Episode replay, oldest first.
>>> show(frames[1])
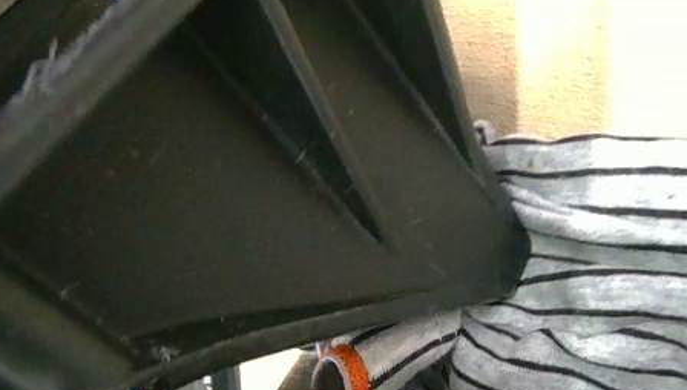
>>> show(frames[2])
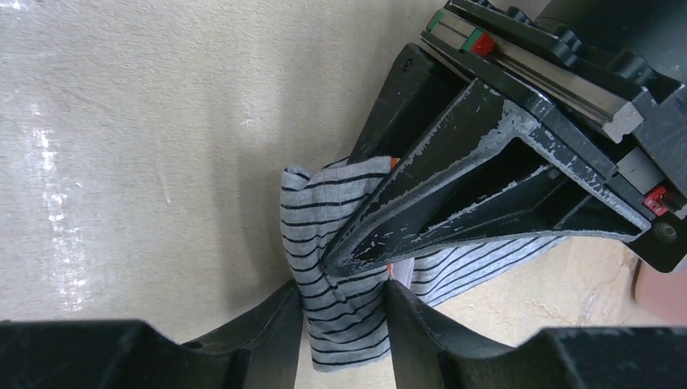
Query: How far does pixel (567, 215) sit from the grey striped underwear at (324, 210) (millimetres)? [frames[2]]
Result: It's about 85 mm.
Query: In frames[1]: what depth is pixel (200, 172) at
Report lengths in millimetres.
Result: 76 mm from the camera.
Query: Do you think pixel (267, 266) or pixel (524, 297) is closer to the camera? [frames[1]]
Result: Pixel (267, 266) is closer.
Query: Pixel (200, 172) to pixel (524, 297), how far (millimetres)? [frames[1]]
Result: It's about 61 mm.
